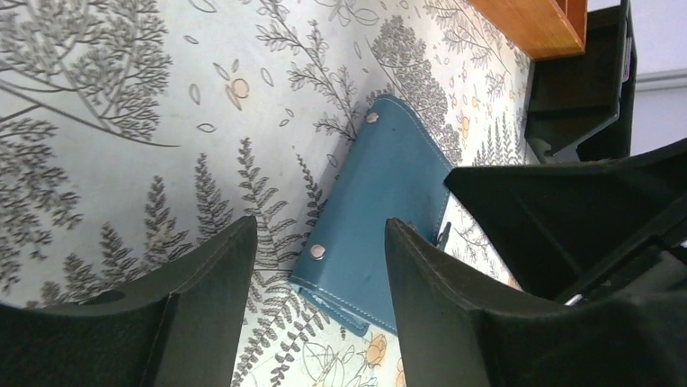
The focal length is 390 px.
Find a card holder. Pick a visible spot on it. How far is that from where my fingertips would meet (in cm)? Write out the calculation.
Where the fingertips would meet: at (320, 225), depth: about 14.9 cm
Card holder: at (389, 186), depth: about 19.3 cm
Ahead = object depth - fingertip depth = 19.3 - 14.9 = 4.4 cm
Right of the fingertips: about 3.4 cm
Down from the fingertips: about -1.4 cm
Straight-line distance = sqrt(ahead^2 + right^2 + down^2) = sqrt(4.4^2 + 3.4^2 + (-1.4)^2) = 5.7 cm
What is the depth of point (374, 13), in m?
0.206
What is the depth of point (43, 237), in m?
0.103
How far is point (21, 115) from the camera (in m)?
0.099
